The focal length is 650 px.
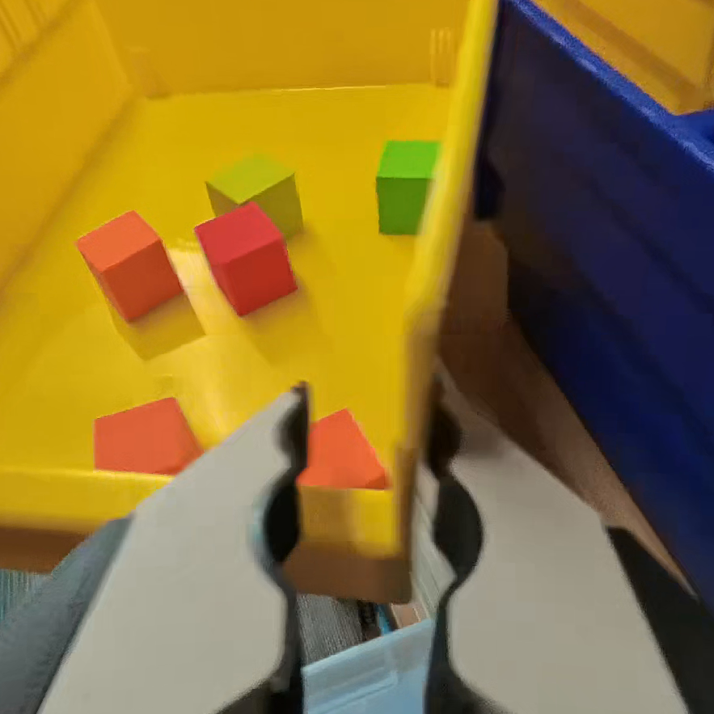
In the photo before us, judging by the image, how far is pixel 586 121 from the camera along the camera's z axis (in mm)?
145

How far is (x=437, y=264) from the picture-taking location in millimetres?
108

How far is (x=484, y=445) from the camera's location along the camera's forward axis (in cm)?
11.0

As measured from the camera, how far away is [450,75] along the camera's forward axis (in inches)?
12.82

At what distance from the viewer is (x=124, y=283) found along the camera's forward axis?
0.760 ft

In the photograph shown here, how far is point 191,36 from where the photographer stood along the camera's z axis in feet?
1.112

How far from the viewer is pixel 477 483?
0.326 ft

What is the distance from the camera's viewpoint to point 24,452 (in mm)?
209
